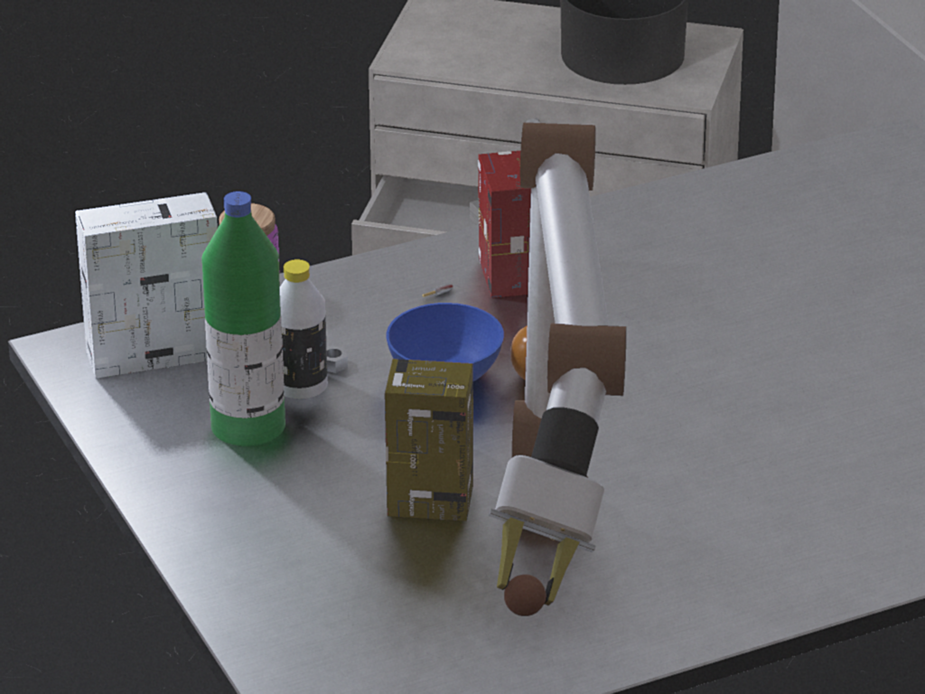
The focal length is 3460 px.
Operator: Which of the ball at (525, 595) and pixel (111, 355) is the camera farther from?
Robot: Pixel (111, 355)
Operator: What's the range from the camera to the nut at (336, 359)? A rough figure will do.
Robot: About 4.2 m
Operator: Please tell me the depth of pixel (446, 457) as seen from the camera. A rough figure will do.
Robot: About 3.9 m
Operator: Guess how far pixel (786, 257) is from the lens. A rough figure will do.
Robot: About 4.4 m
Operator: Give me the difference in range between pixel (193, 185) and the box at (429, 439), the first being farther. A rough figure will do.
Robot: About 2.1 m
